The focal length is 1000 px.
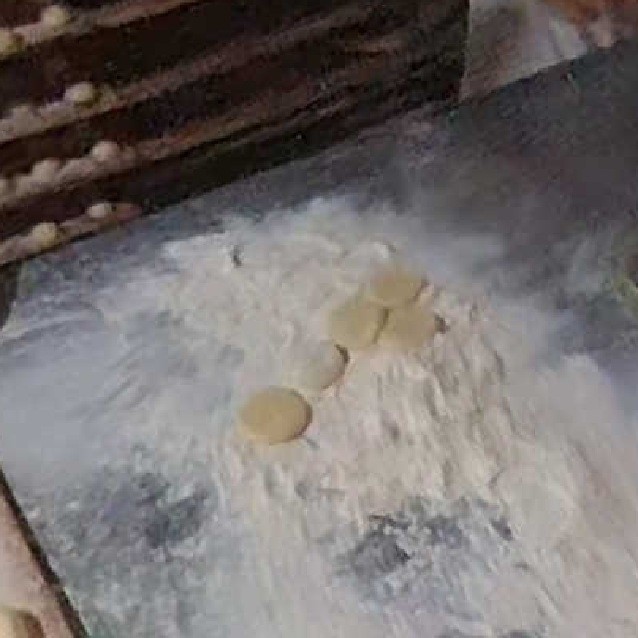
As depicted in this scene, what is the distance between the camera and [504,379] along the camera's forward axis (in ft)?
2.277

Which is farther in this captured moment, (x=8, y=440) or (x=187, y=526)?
(x=8, y=440)

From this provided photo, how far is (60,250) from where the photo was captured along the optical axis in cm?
86.5

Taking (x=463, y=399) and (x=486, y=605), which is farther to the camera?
(x=463, y=399)

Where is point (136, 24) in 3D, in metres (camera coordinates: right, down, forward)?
(-0.316, -0.512, 1.751)

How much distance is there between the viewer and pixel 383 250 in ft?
2.674

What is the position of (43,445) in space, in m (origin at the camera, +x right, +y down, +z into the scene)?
(-0.188, 0.087, 0.695)

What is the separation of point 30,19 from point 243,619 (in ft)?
4.602

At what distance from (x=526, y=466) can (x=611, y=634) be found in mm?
120

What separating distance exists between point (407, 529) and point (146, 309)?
293 millimetres

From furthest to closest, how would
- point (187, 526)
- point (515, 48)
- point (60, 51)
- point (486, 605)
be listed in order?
point (60, 51)
point (515, 48)
point (187, 526)
point (486, 605)

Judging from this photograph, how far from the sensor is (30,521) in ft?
2.128

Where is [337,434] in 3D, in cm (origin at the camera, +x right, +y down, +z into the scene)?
(1.3, 7.8, 67.4)

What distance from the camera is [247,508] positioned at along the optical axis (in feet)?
2.094

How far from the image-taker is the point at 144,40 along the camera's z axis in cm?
176.9

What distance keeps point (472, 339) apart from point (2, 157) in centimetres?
133.7

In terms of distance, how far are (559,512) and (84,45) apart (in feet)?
4.724

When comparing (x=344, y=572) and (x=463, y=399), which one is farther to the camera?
(x=463, y=399)

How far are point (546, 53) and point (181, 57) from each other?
0.831 m

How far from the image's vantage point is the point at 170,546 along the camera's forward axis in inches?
24.64

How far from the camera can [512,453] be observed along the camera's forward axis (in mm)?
637

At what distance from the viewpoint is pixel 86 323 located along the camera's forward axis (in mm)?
788

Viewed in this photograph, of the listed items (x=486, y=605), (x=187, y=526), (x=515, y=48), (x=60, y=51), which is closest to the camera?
(x=486, y=605)
